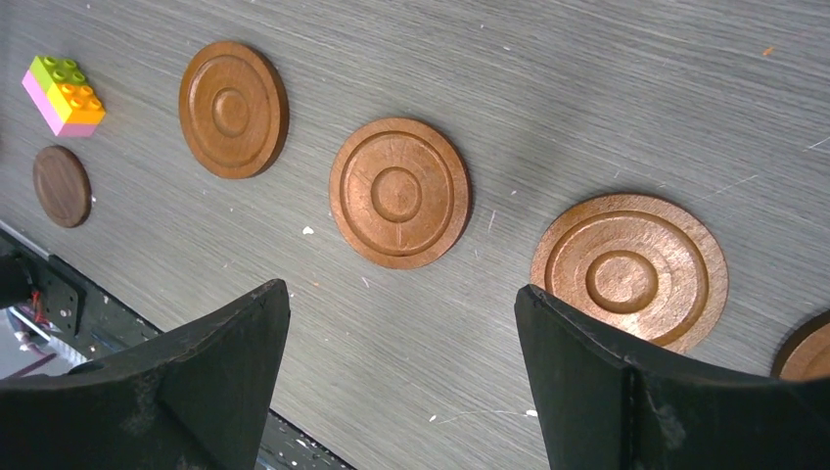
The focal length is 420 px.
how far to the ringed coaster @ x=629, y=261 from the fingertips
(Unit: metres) Around 0.175 m.
